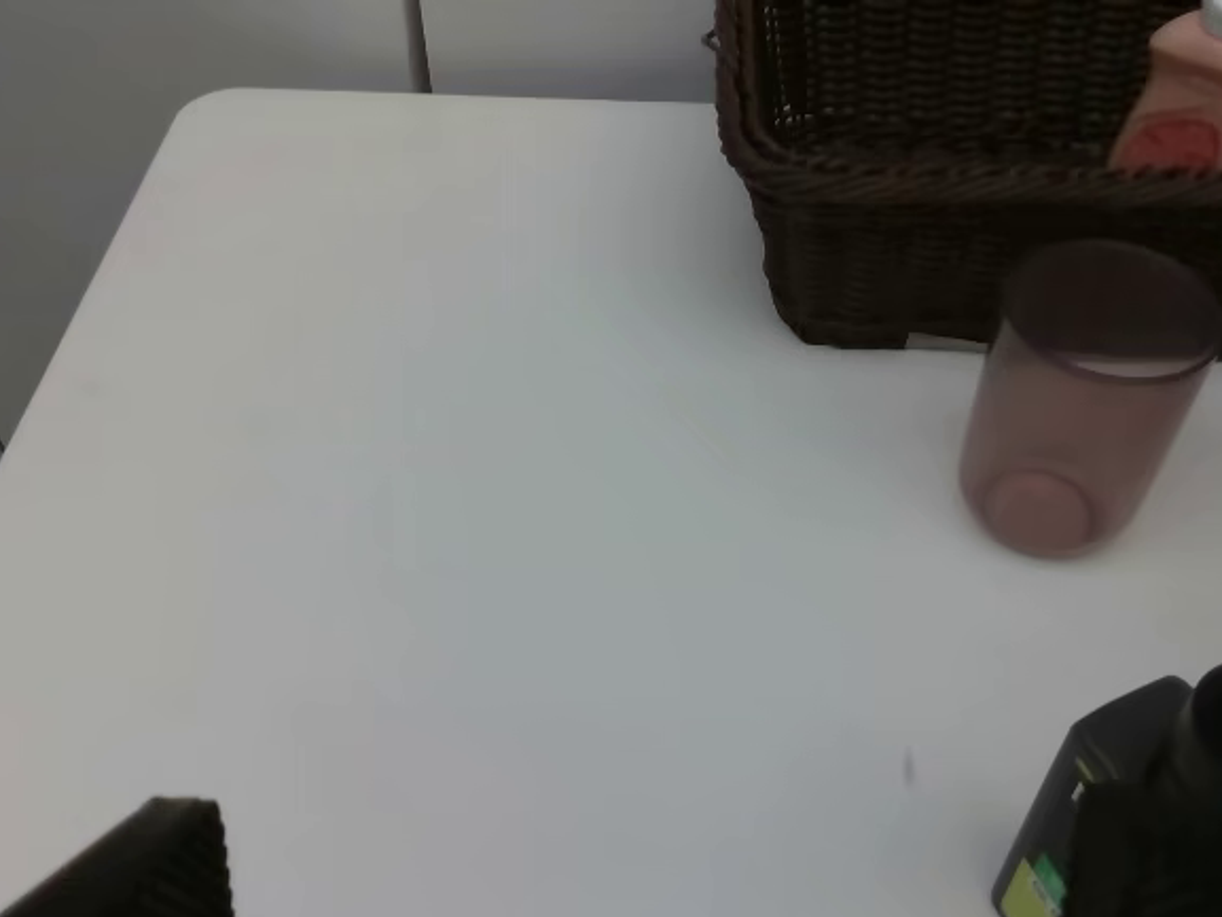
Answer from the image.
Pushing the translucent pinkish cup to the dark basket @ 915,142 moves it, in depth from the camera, farther
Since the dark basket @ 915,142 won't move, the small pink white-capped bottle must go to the left in the image to meet it.
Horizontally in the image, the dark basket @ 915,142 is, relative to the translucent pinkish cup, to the left.
